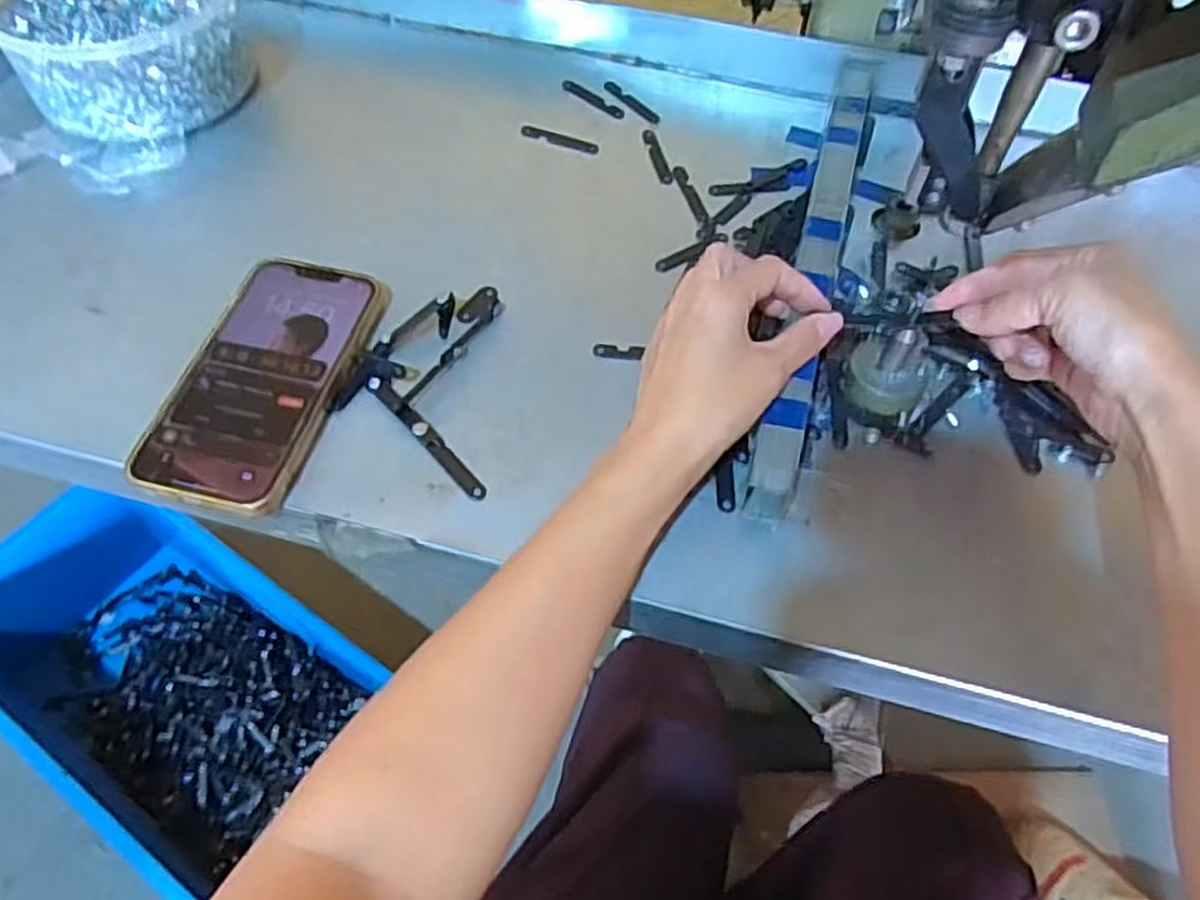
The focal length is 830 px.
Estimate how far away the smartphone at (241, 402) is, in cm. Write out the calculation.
Opposite edges: (320, 265), (195, 502)
Actual size across the line of sight ≈ 13.5 cm
Apparent size = sqrt((320 - 195)^2 + (502 - 265)^2) = 268 px
Distance from the camera = focal length * actual size / apparent size = 830 * 13.5 / 268 = 41.8 cm
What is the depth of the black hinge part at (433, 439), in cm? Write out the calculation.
Opposite edges: (371, 378), (484, 498)
Actual size across the line of sight ≈ 7.9 cm
Apparent size = sqrt((484 - 371)^2 + (498 - 378)^2) = 165 px
Distance from the camera = focal length * actual size / apparent size = 830 * 7.9 / 165 = 39.7 cm
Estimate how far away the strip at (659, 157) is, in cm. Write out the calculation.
Opposite edges: (645, 129), (669, 184)
Actual size across the line of sight ≈ 3.9 cm
Apparent size = sqrt((669 - 645)^2 + (184 - 129)^2) = 60 px
Distance from the camera = focal length * actual size / apparent size = 830 * 3.9 / 60 = 54.0 cm
